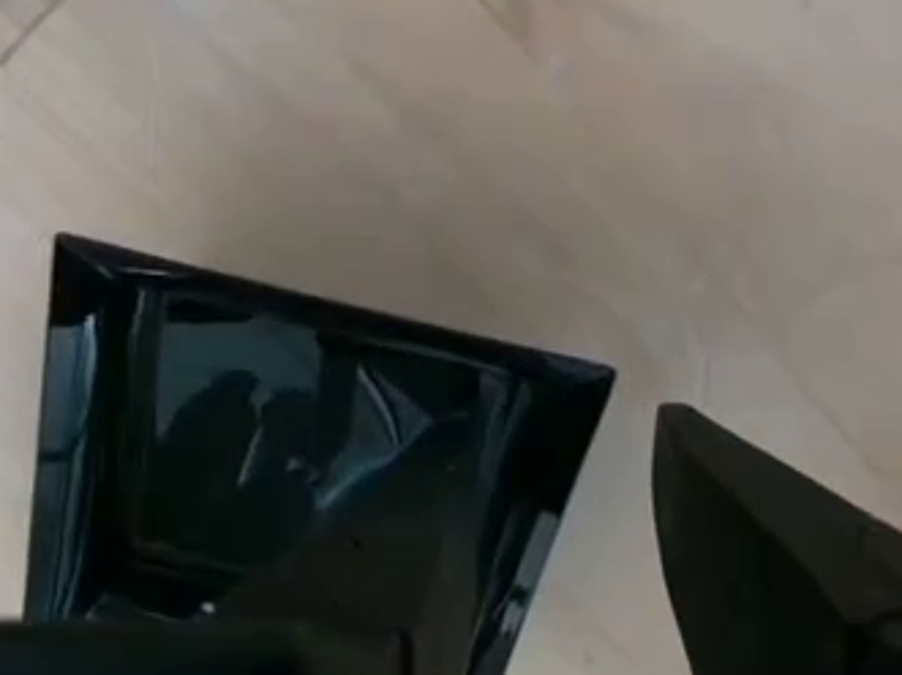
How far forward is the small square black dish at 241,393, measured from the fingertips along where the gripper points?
Approximately 5 mm.
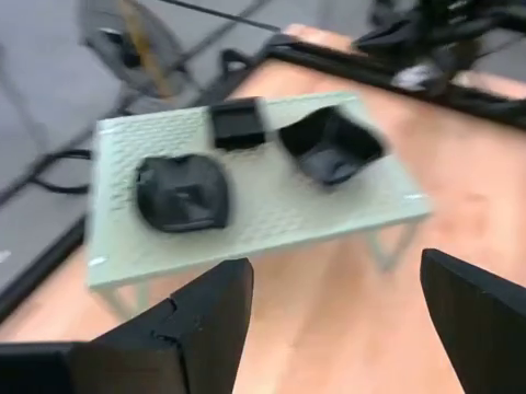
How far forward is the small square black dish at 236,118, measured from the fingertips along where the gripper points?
Approximately 293 mm.
